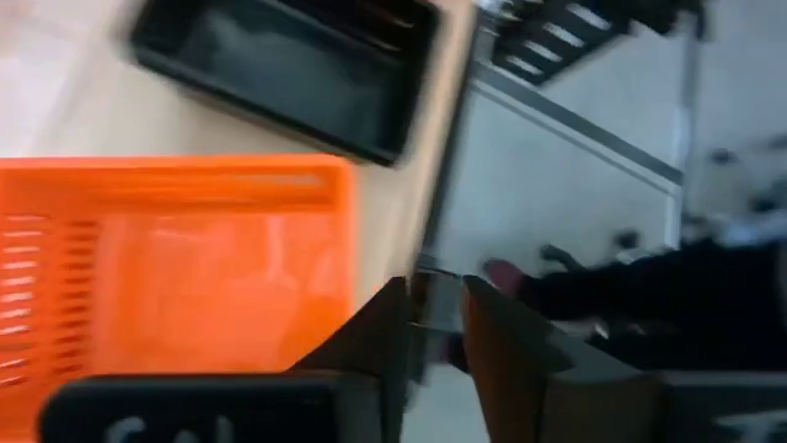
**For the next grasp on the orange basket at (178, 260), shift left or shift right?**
left

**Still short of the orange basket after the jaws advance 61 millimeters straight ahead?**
yes

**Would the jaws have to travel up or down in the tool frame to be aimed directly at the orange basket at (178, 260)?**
down

